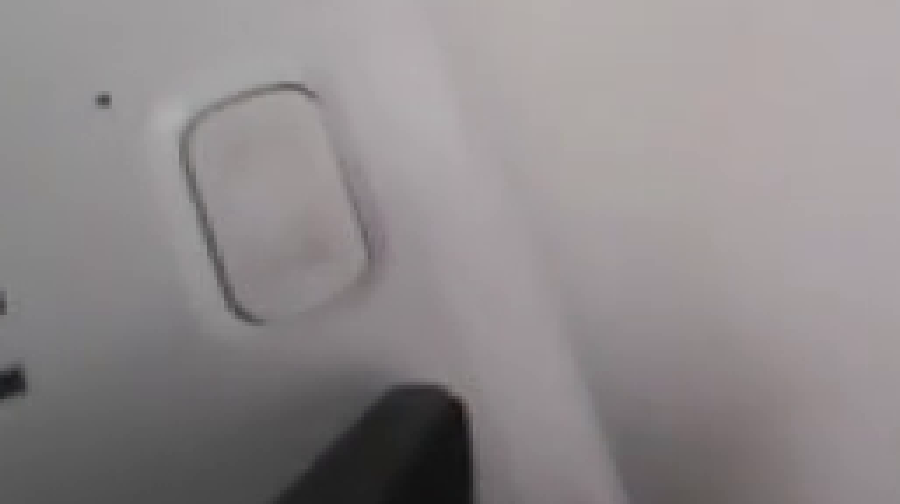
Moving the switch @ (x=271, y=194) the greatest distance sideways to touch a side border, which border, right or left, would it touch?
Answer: right
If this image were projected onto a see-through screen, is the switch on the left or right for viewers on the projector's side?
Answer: left
